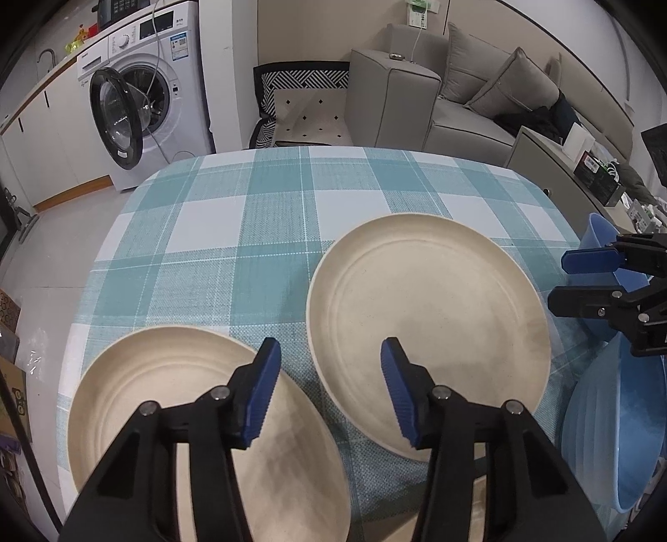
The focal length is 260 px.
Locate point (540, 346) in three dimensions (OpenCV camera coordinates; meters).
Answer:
(0.170, 0.057, 0.151)

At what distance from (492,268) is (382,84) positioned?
0.753 meters

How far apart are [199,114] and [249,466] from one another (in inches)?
44.86

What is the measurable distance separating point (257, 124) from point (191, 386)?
4.741 feet

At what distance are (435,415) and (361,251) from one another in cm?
15.0

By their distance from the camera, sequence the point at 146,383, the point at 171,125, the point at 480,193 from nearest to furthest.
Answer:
1. the point at 146,383
2. the point at 480,193
3. the point at 171,125

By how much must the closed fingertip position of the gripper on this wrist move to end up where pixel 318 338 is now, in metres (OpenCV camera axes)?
(-0.008, 0.003, 0.024)

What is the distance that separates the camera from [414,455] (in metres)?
0.107

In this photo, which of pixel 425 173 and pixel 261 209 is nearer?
pixel 261 209

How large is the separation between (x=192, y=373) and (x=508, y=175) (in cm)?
52.9

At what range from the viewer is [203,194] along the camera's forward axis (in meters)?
0.260

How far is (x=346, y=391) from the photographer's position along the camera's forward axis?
0.482ft

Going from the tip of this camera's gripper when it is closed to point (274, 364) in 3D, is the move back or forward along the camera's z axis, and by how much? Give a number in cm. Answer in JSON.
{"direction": "back", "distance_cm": 2.4}

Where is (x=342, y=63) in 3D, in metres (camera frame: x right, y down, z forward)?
(0.060, -1.201, 1.062)

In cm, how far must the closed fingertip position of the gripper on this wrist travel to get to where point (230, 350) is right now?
6.2

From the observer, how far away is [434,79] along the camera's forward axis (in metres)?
0.574

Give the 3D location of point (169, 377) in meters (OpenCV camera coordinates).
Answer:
(-0.115, 0.071, 0.144)

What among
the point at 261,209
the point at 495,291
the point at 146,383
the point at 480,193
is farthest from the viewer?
the point at 480,193

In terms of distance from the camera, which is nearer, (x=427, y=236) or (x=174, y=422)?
(x=174, y=422)

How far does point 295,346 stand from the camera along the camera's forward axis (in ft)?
0.557

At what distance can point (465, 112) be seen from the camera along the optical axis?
88.6 cm

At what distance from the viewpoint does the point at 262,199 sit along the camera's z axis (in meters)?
0.256

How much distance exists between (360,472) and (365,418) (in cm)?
3.7

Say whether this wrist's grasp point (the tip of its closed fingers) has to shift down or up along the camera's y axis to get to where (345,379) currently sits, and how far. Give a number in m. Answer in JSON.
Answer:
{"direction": "down", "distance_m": 0.031}

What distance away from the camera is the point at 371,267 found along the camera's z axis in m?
0.204

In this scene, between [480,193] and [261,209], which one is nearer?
[261,209]

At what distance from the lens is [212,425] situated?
2.38 inches
